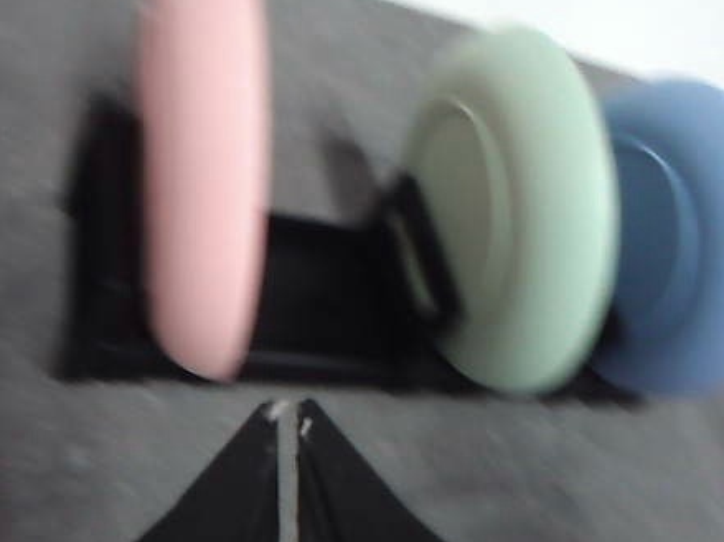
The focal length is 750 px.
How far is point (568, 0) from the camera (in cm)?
84.9
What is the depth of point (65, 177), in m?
0.433
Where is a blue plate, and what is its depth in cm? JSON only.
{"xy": [706, 274], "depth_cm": 39.0}
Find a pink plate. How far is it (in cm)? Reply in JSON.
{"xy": [203, 56], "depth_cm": 24.0}
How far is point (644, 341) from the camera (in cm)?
43.5
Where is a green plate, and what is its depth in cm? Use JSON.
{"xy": [508, 162], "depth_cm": 33.8}
